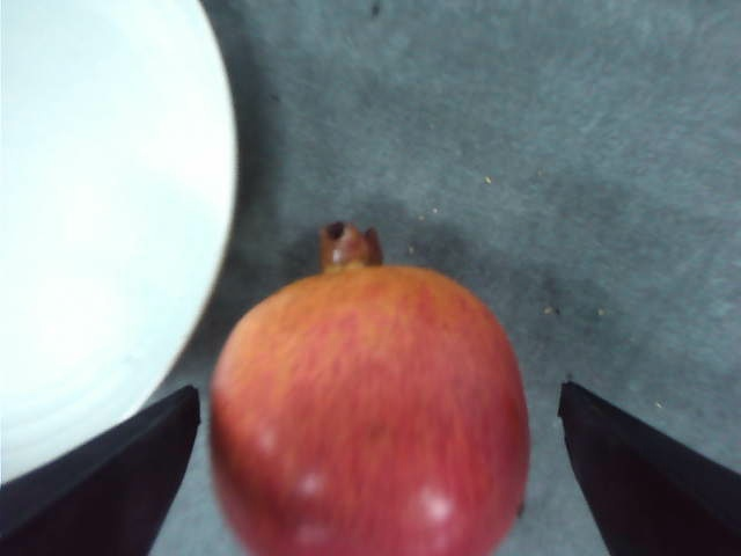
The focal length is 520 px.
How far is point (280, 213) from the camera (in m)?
0.17
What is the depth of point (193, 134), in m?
0.16
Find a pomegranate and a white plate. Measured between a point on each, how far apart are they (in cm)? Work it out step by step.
Pomegranate: pixel (371, 405), depth ~ 9.4 cm
White plate: pixel (104, 233), depth ~ 16.8 cm
Offset across the image ~ 9.4 cm
Depth offset = 16.8 - 9.4 = 7.4 cm
Straight-line distance = sqrt(offset across the image**2 + depth offset**2) = sqrt(9.4**2 + 7.4**2) = 12.0 cm
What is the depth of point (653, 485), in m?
0.08
